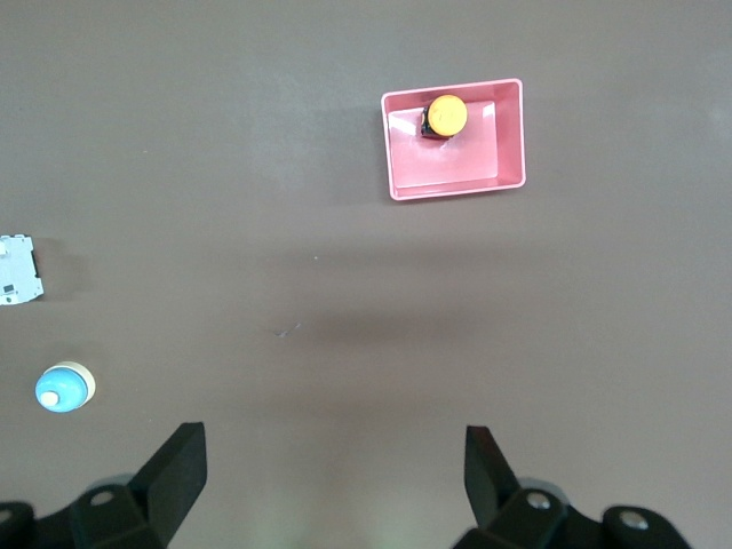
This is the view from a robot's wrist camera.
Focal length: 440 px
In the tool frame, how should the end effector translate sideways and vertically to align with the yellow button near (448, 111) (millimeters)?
right: 93 mm, up: 191 mm
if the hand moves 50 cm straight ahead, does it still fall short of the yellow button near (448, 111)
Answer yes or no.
no
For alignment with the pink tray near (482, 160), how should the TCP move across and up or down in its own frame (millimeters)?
right: 150 mm, up: 155 mm
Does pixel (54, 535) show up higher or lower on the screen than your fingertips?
lower
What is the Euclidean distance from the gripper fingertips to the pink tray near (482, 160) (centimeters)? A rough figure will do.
44 cm
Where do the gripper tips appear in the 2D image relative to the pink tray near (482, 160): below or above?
below
